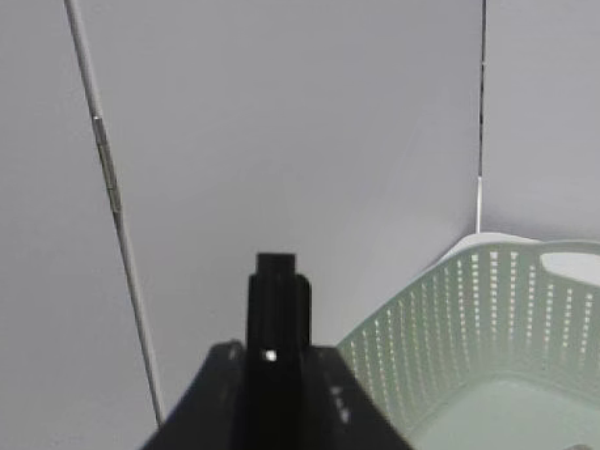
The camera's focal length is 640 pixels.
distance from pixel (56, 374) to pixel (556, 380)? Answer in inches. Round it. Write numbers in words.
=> Thirteen inches
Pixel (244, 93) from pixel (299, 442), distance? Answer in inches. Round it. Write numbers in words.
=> Twelve inches
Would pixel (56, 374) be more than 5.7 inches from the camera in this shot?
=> Yes
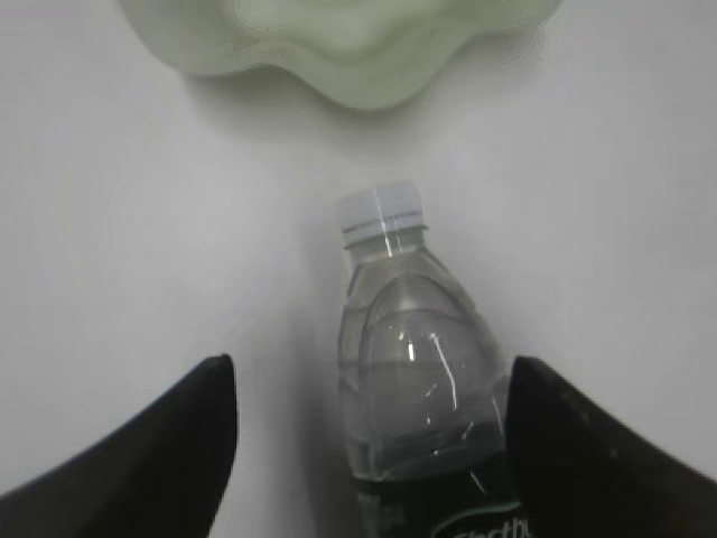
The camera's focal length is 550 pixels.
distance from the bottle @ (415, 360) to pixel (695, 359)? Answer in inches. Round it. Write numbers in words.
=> Five inches
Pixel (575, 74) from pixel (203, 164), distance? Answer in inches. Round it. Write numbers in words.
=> Seven inches
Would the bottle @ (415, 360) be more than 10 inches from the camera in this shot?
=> No
